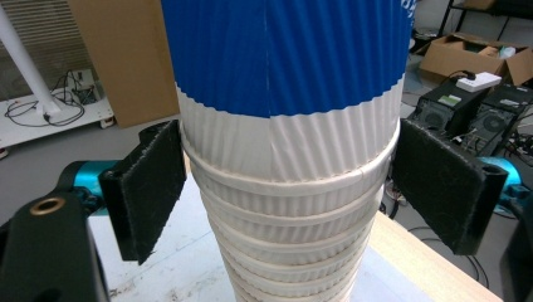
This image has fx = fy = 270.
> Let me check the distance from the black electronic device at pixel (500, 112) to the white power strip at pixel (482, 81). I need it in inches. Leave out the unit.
8.3
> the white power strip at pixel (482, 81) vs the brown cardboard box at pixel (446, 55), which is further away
brown cardboard box
